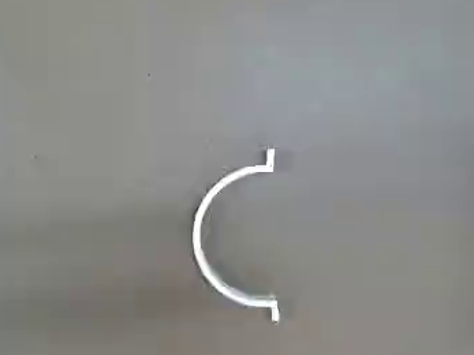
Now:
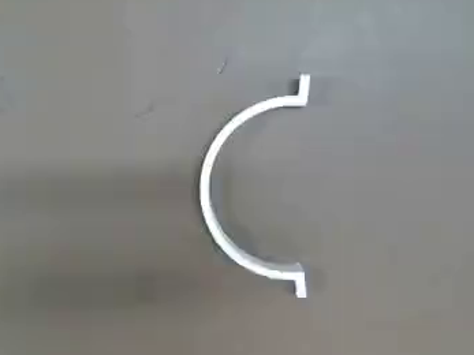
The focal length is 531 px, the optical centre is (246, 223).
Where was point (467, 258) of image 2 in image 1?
[405, 286]
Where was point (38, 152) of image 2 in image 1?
[68, 210]
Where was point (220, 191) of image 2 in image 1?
[209, 237]
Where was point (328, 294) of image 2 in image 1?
[298, 318]
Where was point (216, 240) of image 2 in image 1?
[205, 275]
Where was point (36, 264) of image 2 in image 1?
[65, 298]
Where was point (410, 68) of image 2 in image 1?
[352, 141]
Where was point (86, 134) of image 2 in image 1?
[105, 196]
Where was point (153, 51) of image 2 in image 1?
[156, 133]
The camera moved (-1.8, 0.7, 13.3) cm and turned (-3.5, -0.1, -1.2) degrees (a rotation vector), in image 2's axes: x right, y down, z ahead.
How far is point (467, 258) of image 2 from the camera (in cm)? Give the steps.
Match in image 1: (405, 286)
Lens distortion: small
Corrected for the turn = (405, 286) rotated by (3.5, 0.1, 1.2) degrees = (404, 257)
Shift in x = 404 − 467 = -63 px
Pixels from centre = 404 − 246 = 158 px
Depth = (focal length × move right − pixels from centre × move ahead) / shift = (531 × (-1.8) − 158 × 13.3) / (-63) = (-955.8 − 2101.4) / (-63) = -3057.2 / (-63) = 48.5 cm
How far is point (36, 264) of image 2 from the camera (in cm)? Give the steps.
Match in image 1: (65, 298)
Lens distortion: small
Corrected for the turn = (65, 298) rotated by (3.5, 0.1, 1.2) degrees = (66, 261)
Shift in x = 66 − 36 = 30 px
Pixels from centre = 66 − 246 = -180 px
Depth = (focal length × move right − pixels from centre × move ahead) / shift = (531 × (-1.8) − (-180) × 13.3) / 30 = (-955.8 − (-2394)) / 30 = 1438.2 / 30 = 47.9 cm
